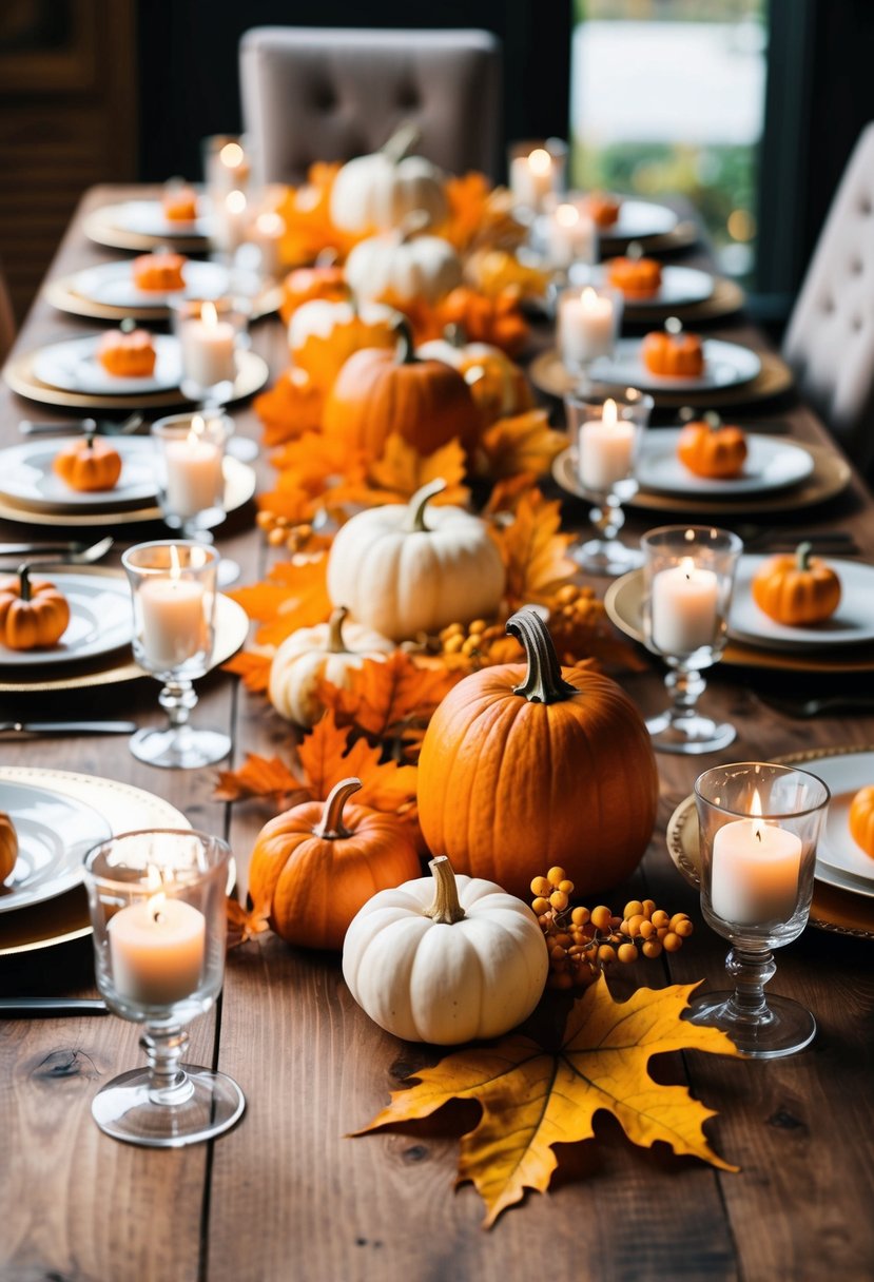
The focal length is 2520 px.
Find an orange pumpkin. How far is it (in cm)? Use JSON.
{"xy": [539, 772], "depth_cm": 162.4}
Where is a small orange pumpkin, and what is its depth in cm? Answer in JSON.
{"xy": [327, 866], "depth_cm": 158.1}
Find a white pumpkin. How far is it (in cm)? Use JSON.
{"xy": [446, 957], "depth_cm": 147.4}
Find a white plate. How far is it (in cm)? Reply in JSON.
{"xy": [753, 479], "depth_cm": 247.5}
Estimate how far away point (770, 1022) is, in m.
1.529
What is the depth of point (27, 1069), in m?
1.481
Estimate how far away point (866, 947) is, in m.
1.614
